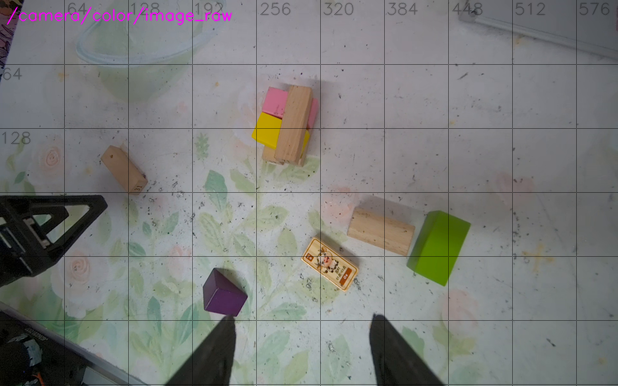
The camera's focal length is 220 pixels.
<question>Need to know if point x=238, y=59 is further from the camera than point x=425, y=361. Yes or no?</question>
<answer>yes</answer>
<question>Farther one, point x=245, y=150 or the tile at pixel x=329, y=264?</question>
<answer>point x=245, y=150</answer>
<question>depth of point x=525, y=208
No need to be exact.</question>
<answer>approx. 22 centimeters</answer>
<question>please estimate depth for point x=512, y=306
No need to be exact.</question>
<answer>approx. 21 centimeters</answer>
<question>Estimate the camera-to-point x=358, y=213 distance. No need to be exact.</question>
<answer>approx. 22 centimeters</answer>
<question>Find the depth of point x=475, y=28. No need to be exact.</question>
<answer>approx. 24 centimeters</answer>
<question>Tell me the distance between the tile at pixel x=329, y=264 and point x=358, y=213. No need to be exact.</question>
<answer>approx. 6 centimeters</answer>
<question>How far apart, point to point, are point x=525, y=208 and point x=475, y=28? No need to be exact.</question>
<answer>approx. 19 centimeters</answer>
